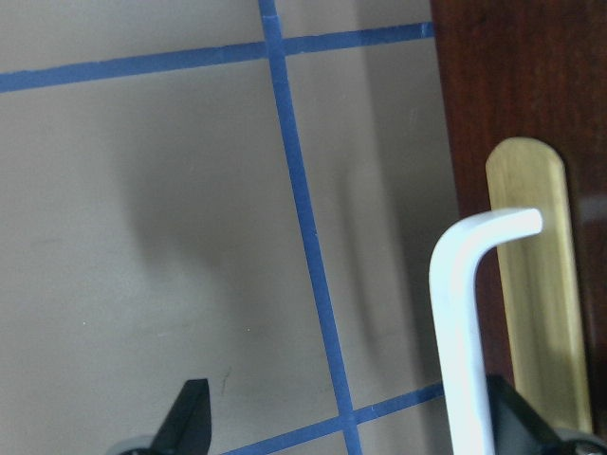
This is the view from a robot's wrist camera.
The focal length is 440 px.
(1) The brass-coloured plate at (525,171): offset from the fingertips, in the hand frame?
A: 0.056 meters to the right, 0.078 meters down and 0.015 meters back
B: 0.056 meters to the left, 0.078 meters up and 0.015 meters back
C: 0.056 meters to the right, 0.078 meters up and 0.015 meters back
D: 0.056 meters to the left, 0.078 meters down and 0.015 meters back
Solution: C
(2) The white handle: offset from the fingertips, in the hand frame?
A: 0.037 meters to the left, 0.058 meters up and 0.023 meters back
B: 0.037 meters to the right, 0.058 meters up and 0.023 meters back
C: 0.037 meters to the right, 0.058 meters down and 0.023 meters back
D: 0.037 meters to the left, 0.058 meters down and 0.023 meters back
Solution: B
